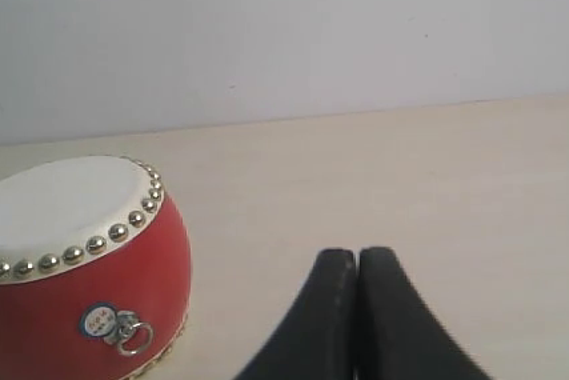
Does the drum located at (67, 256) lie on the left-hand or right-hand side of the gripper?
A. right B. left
B
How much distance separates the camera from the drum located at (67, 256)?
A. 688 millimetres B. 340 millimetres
B
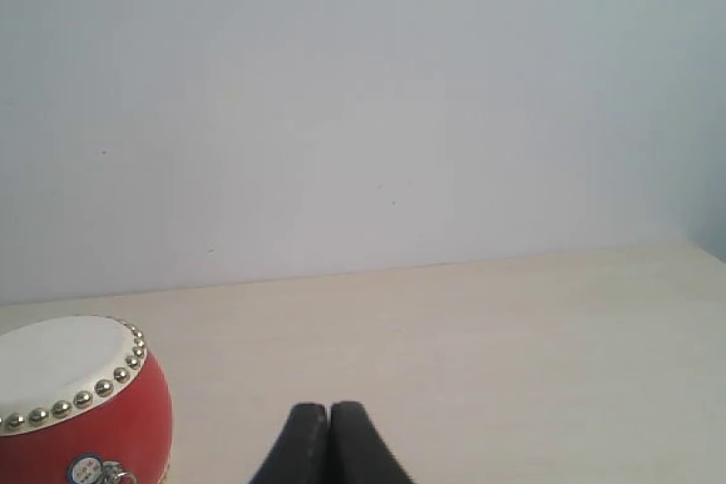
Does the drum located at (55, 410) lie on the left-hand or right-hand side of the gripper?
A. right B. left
B
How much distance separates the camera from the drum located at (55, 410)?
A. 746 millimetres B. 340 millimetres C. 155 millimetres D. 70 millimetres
B
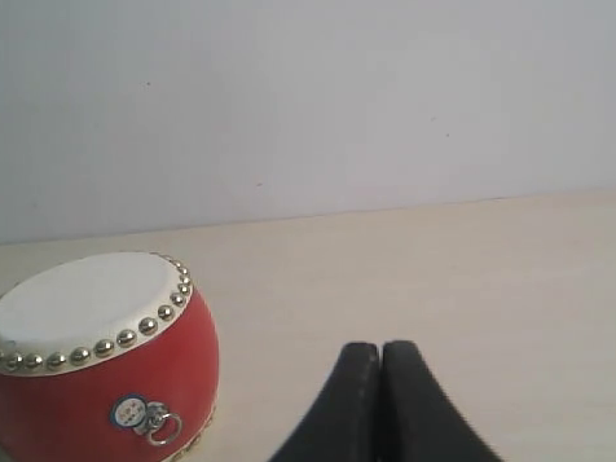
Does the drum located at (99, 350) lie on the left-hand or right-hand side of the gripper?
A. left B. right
A
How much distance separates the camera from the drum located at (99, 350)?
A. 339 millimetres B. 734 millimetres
A
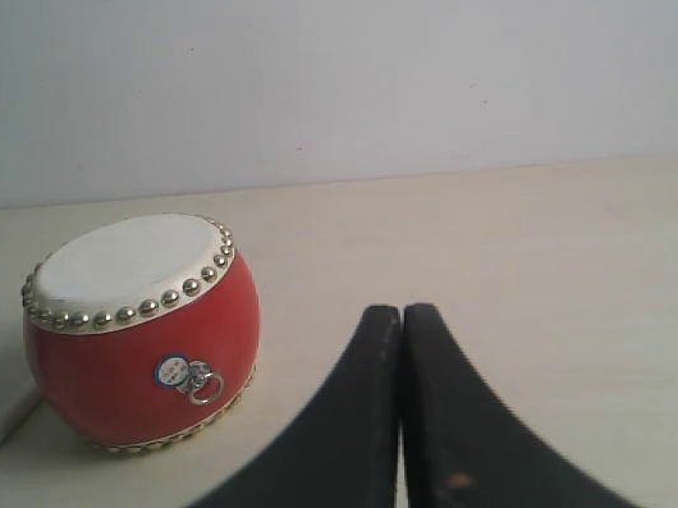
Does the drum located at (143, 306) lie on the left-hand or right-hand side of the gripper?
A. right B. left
B
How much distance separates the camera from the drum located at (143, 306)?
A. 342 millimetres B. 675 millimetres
A
